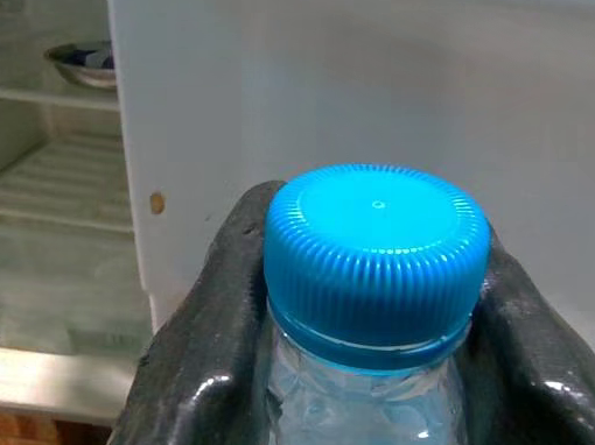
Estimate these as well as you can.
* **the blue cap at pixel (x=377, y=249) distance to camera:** 59mm
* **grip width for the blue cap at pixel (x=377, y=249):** 30mm
